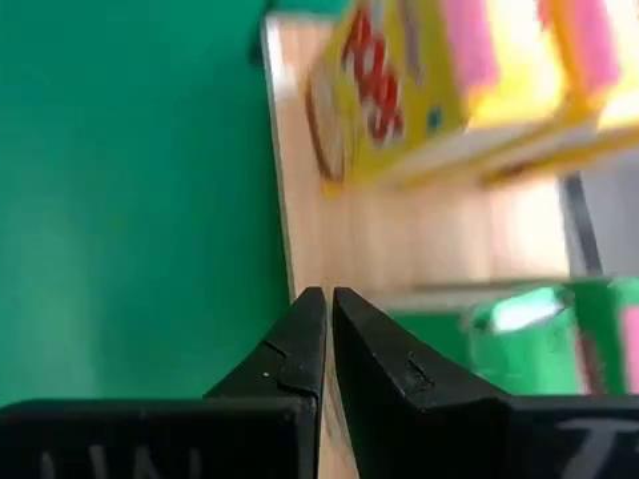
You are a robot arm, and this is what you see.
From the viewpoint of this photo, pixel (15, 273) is 224 mm away.
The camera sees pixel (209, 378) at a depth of 251 mm.
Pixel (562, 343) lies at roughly 125 mm from the camera.
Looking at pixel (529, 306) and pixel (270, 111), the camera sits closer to pixel (529, 306).
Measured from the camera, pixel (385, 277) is 250 mm away.
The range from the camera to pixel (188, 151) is 265 mm.
